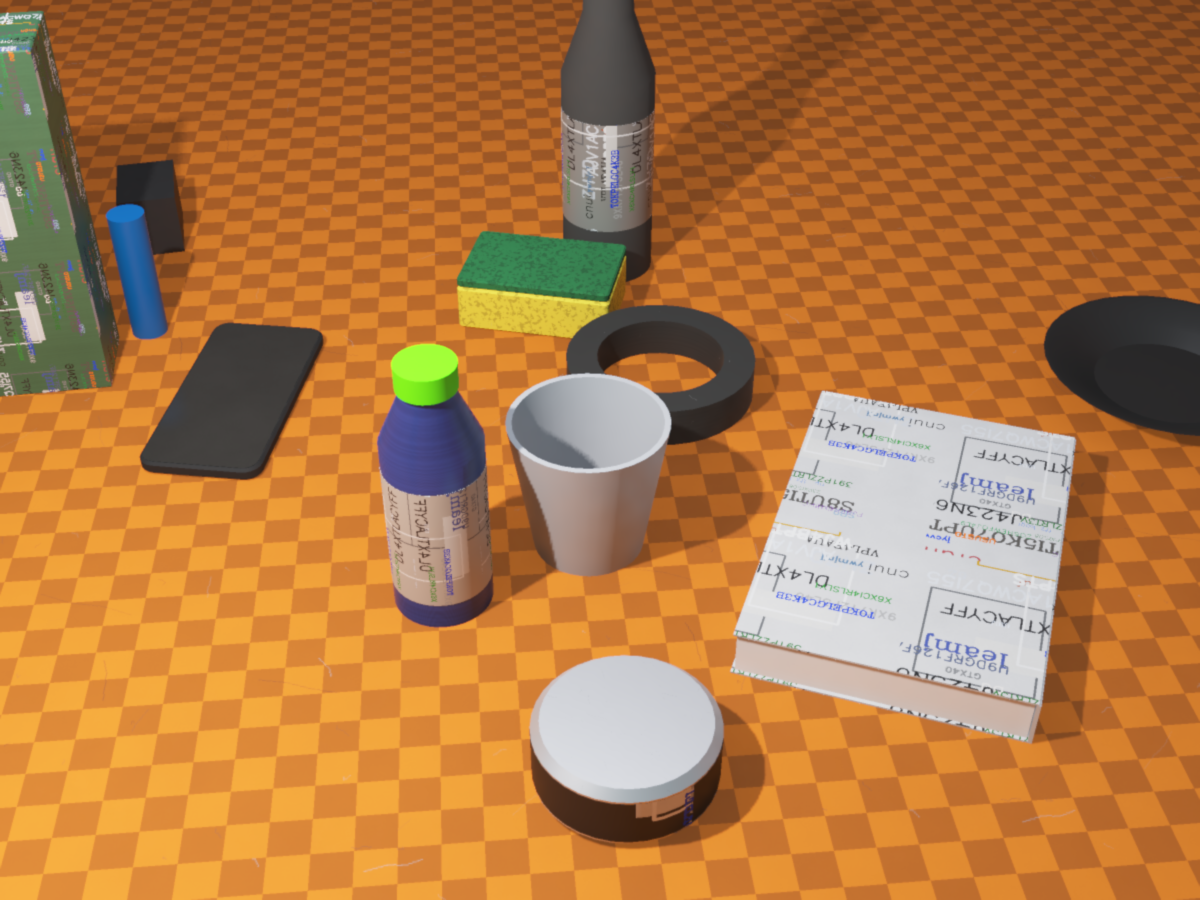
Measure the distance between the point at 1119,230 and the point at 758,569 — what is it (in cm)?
48.2

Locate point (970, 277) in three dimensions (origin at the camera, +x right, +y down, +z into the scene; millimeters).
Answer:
(250, -117, 1014)

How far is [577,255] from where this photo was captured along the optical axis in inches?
37.99

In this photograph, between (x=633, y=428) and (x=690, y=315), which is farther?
(x=690, y=315)

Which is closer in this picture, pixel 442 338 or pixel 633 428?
pixel 633 428

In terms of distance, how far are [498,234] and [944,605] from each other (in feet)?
1.350

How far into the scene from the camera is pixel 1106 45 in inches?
52.12

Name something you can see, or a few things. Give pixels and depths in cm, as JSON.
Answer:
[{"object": "bottle", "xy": [435, 492], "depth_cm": 69.6}, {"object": "cup", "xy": [588, 436], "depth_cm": 80.1}]

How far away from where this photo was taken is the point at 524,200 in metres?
1.098

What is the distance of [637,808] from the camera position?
62.7 cm

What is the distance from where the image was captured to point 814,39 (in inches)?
52.49

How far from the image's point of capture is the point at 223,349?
0.930m

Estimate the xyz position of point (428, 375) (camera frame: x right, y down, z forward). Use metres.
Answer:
(-0.077, -0.033, 0.674)

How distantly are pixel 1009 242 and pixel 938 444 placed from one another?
285 millimetres

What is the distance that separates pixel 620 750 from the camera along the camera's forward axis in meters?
0.641

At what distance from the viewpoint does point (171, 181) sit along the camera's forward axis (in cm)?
103.2

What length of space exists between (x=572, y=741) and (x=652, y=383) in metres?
0.320
